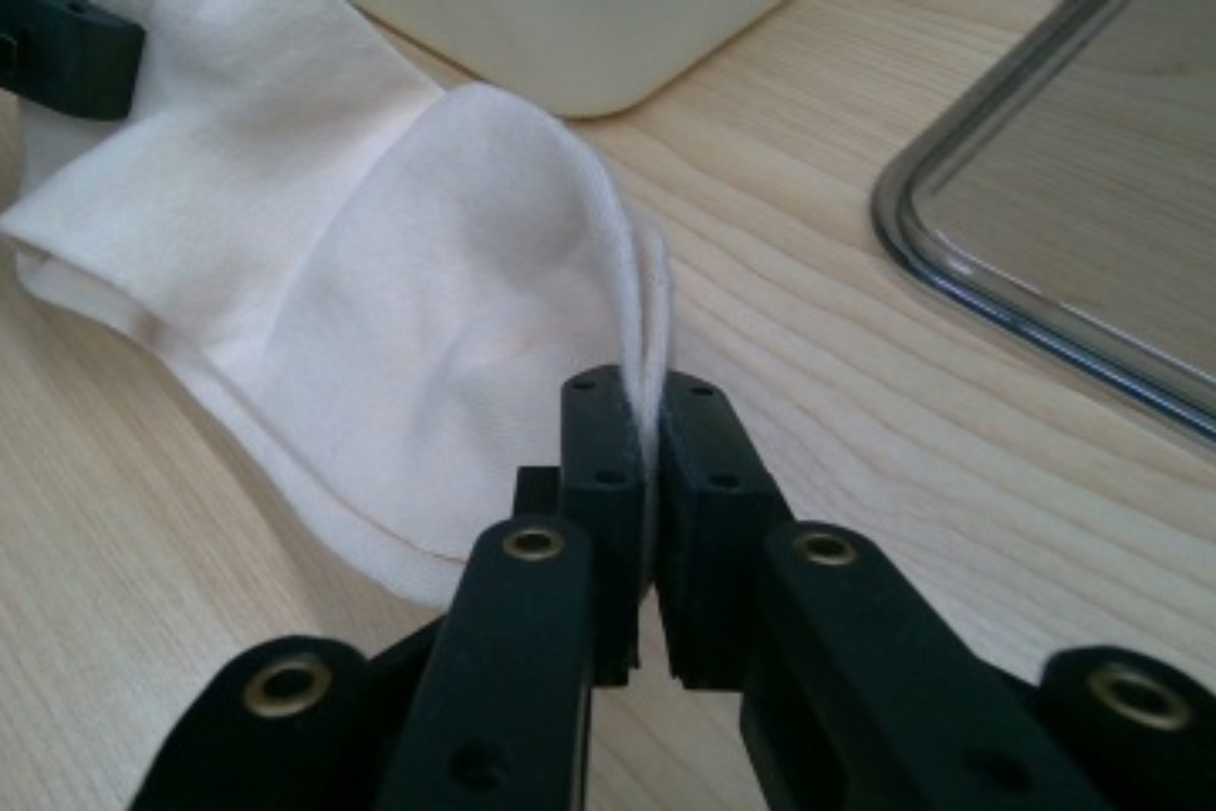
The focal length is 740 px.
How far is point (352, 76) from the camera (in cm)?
16.2
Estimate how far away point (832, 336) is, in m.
0.163
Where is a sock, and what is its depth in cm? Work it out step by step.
Position in the image: (352, 234)
Opposite edges: (217, 415), (494, 92)
Apparent span = √((494 - 217)² + (415 - 92)²) = 426 px
Actual span ≈ 9.0 cm
Depth = focal length · actual span / apparent span = 740 · 9.0 / 426 = 15.6 cm
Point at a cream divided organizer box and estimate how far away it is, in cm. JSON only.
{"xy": [579, 55], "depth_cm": 18.9}
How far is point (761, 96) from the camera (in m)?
0.211
